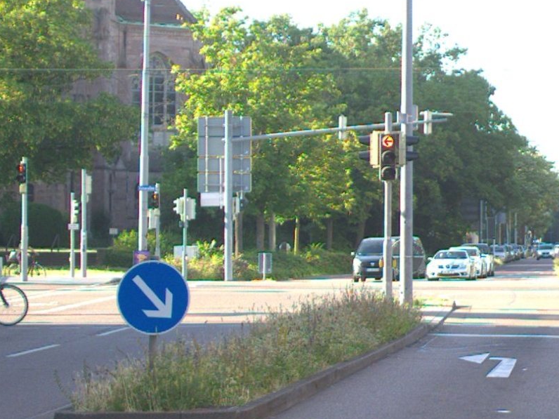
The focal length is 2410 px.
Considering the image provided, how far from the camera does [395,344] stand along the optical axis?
2954 cm

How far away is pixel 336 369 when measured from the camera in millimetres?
24232

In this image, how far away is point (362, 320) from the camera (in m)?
30.4

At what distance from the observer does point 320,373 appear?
23346 mm

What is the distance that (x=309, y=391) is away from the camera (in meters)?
21.5

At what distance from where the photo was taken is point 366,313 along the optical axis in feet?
101
